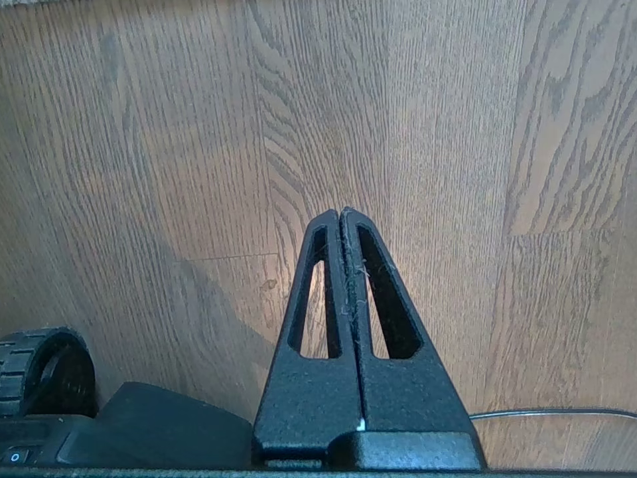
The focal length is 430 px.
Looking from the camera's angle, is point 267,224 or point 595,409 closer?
point 267,224

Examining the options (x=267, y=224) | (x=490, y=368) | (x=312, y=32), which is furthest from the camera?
(x=490, y=368)

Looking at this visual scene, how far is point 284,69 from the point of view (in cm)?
40.8

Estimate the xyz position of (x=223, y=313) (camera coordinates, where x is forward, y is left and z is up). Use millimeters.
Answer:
(515, 116, -90)

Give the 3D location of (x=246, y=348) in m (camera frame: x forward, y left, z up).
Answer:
(0.537, 0.092, -0.139)

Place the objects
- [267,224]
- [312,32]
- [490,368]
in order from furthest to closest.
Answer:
[490,368] → [267,224] → [312,32]

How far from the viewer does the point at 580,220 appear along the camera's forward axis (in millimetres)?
472

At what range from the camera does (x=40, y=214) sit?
46.3cm

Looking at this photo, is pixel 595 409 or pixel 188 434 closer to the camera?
pixel 188 434

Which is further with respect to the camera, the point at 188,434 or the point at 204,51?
the point at 188,434

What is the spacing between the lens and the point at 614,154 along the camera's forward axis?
0.446 meters

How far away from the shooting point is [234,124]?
428 millimetres

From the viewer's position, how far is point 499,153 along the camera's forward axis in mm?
441

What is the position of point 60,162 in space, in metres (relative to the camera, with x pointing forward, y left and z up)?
(0.440, 0.273, 0.081)

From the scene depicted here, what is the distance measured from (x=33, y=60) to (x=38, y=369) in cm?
31.0

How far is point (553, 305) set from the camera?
513 millimetres

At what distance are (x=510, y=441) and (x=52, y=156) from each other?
681 mm

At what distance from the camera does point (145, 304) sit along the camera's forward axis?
51.1cm

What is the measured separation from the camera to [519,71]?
0.410m

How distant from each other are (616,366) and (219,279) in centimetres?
51.7

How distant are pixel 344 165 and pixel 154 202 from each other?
210 millimetres

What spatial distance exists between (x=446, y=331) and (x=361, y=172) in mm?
227

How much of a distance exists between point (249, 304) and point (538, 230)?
13.34 inches
